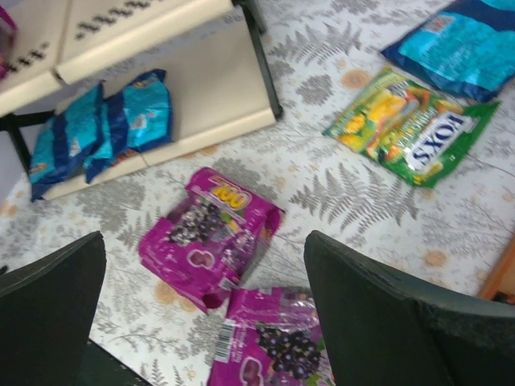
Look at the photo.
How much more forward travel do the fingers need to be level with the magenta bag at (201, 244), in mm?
156 millimeters along the approach axis.
